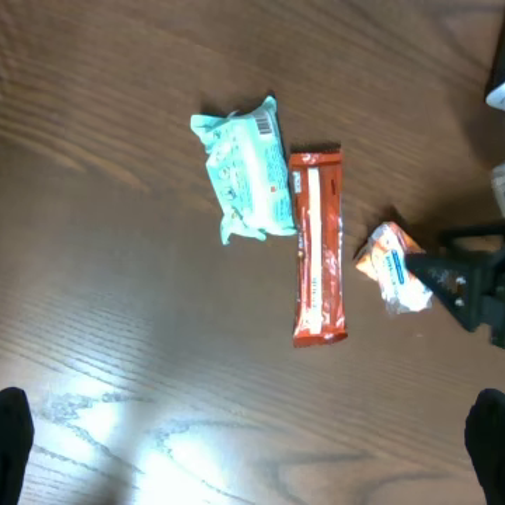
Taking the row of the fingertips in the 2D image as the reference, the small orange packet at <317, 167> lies above it.
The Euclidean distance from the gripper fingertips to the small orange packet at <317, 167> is 13.5 inches.
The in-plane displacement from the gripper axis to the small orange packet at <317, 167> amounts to 2.5 inches right and 1.6 inches down.
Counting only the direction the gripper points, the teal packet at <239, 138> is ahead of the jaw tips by 12.5 inches.
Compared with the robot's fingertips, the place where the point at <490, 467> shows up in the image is lower.
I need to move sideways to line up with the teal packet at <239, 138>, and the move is 0.3 inches left.
